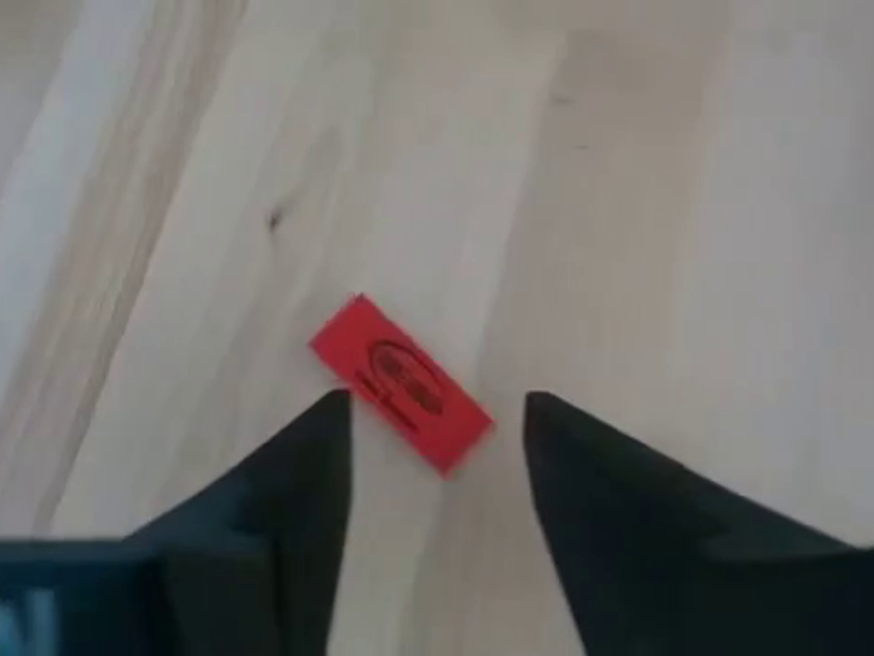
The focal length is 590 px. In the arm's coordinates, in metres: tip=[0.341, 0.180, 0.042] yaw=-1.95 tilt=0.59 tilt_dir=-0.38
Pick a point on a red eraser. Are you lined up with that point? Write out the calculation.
Red eraser: at (399, 385)
Going straight down, the gripper lands at: (425, 436)
Gap right in the image ≈ -0.006 m
Gap up in the image ≈ 0.014 m
Image right, in the arm's axes = (cos(yaw), sin(yaw)) = (cos(-1.95), sin(-1.95)) = (-0.370, -0.929)
Image up, in the arm's axes = (-sin(yaw), cos(yaw)) = (0.929, -0.370)
Move = gap right * image right + gap up * image up = -0.006 * (-0.370, -0.929) + 0.014 * (0.929, -0.370) = (0.015, 0.000) m
New position = tip + move = (0.341, 0.180) + (0.015, 0.000) = (0.356, 0.180) m
Distance to move = sqrt(0.015^2 + 0.000^2) = 0.015 m
Lined up (within 0.02 m)? 0.015 < 0.02, so yes
